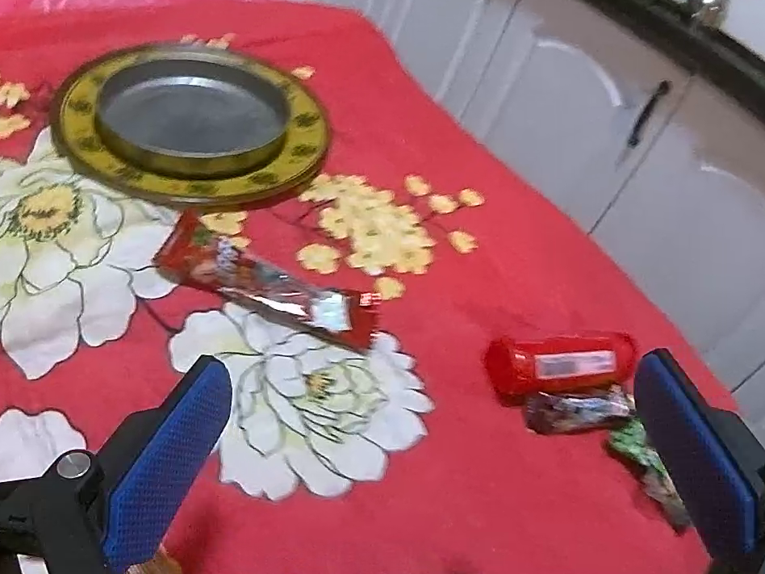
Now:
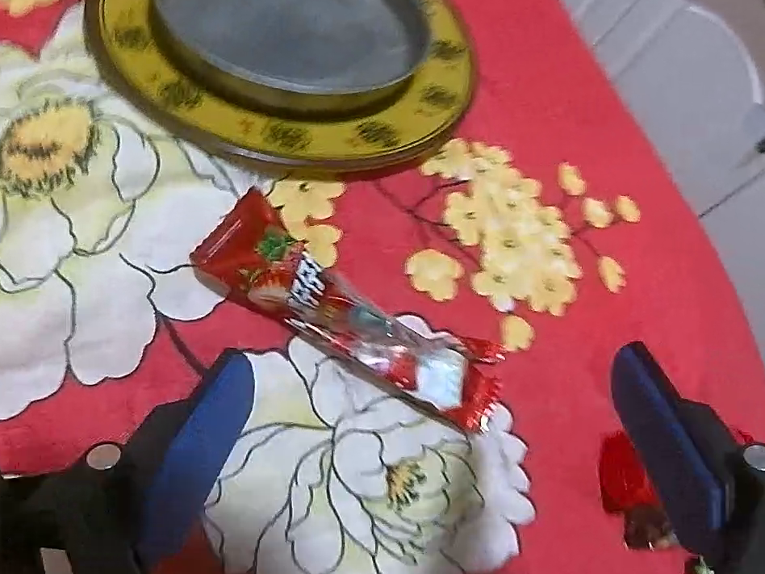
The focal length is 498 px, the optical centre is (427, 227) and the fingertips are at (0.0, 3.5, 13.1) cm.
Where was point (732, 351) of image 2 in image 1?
[599, 285]
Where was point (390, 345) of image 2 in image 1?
[290, 291]
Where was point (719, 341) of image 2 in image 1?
[582, 278]
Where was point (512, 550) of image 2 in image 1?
[419, 432]
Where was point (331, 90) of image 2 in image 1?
[227, 153]
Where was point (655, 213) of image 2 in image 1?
[497, 197]
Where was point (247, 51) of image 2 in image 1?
[166, 140]
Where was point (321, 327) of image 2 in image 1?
[242, 288]
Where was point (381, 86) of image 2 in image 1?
[261, 146]
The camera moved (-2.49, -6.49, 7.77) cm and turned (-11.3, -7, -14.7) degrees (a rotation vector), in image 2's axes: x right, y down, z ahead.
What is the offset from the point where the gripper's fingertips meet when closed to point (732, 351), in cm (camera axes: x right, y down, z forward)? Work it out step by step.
In image 1: (599, 285)
Lens distortion: too large to triangulate
Depth by eye ≈ 25.5 cm
Right of the camera ≈ 18.6 cm
Down from the camera ≈ 7.6 cm
From the fingertips = (right, down, depth) - fingertips = (18.6, 7.6, 25.5) - (0.0, 3.5, 13.1) = (18.6, 4.1, 12.4) cm
Would the fingertips close on that exact spot? no
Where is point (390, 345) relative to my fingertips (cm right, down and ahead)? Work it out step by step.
In image 1: (290, 291)
Lens distortion: small
Corrected for the turn = (290, 291) rotated by (11.3, 7, 14.7) degrees = (354, 165)
Shift in y = 165 - 345 = -180 px
Pixels from centre = 165 - 227 = -62 px
Depth = (focal length × move down - pixels from centre × move ahead) / shift = (498 × (-6.49) - (-62) × 7.77) / (-180) = (-3232.02 - (-481.74)) / (-180) = -2750.28 / (-180) = 15.3 cm
Right of the camera = (x - centre x) × depth / focal length = (390 - 427) × 15.3 / 498 = -1.1 cm
Down from the camera = (y - centre y) × depth / focal length = (345 - 227) × 15.3 / 498 = 3.6 cm
From the fingertips = (right, down, depth) - fingertips = (-1.1, 3.6, 15.3) - (0.0, 3.5, 13.1) = (-1.1, 0.1, 2.2) cm
Would the fingertips close on that exact spot? no
